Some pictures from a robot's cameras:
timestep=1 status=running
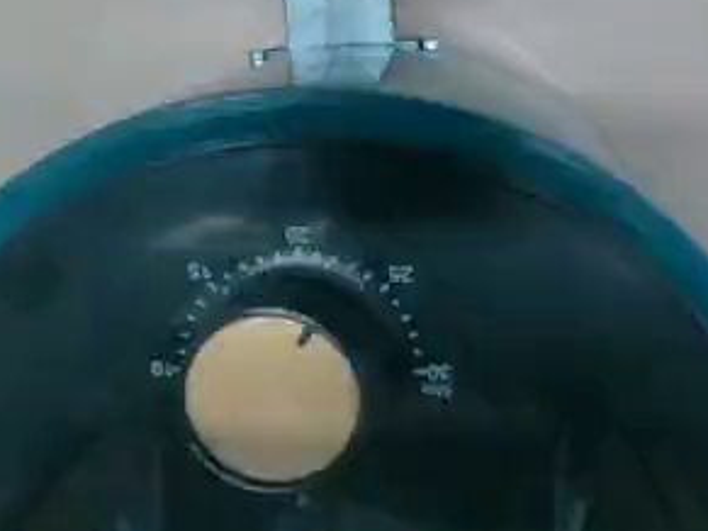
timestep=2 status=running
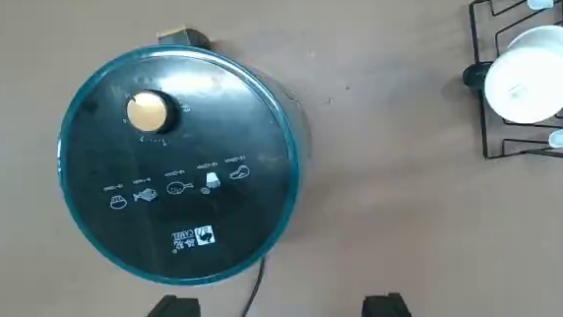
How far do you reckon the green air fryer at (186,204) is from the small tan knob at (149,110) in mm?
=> 84mm
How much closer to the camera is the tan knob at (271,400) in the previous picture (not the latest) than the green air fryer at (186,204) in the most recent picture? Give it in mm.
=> 169mm
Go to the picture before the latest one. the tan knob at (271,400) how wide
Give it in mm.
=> 29mm
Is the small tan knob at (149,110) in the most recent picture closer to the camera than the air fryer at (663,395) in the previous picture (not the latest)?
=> no
